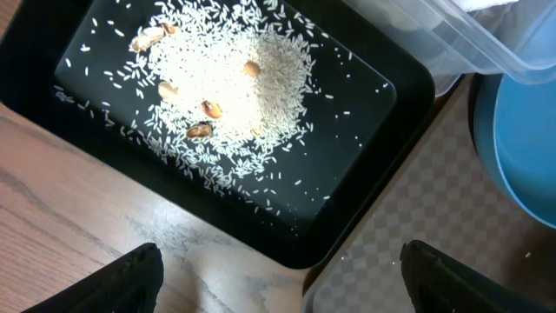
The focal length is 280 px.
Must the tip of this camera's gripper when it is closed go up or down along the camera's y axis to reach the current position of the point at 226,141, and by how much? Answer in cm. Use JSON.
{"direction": "up", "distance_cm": 4.7}

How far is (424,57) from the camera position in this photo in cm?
21.2

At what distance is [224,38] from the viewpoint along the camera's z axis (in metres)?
0.227

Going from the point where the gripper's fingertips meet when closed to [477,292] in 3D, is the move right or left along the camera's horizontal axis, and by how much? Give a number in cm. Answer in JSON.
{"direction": "right", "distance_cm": 4.2}

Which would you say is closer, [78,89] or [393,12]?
[393,12]

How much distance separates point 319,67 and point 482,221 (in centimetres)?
22.1

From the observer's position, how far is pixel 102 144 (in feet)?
0.720

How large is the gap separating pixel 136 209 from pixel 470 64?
278 millimetres

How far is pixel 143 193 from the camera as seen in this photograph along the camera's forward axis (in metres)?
0.246

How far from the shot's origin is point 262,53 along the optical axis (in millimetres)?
230

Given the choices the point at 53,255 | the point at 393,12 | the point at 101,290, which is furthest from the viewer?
the point at 53,255

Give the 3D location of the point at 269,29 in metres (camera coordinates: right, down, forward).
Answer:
(-0.008, -0.104, 0.229)

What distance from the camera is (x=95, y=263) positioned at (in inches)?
9.95

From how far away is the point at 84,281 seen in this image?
0.070 m

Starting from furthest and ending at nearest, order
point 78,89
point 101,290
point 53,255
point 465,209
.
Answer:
point 465,209 → point 53,255 → point 78,89 → point 101,290

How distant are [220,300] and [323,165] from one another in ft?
0.535

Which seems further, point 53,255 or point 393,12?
point 53,255

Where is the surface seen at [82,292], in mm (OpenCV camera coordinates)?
(-46, 32, 66)

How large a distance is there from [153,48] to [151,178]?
0.104 meters

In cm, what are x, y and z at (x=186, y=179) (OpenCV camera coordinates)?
(-8.1, 1.9, 24.4)

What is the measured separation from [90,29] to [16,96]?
71 millimetres

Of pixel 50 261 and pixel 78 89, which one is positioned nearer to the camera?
pixel 78 89

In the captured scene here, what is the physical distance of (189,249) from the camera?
10.21 inches

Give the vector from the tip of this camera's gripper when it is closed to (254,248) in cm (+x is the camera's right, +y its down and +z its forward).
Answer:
(-1.9, 3.7, 12.5)

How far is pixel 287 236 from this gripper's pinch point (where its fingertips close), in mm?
170

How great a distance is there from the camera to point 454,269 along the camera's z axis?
0.221 feet

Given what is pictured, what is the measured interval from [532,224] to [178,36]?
379mm
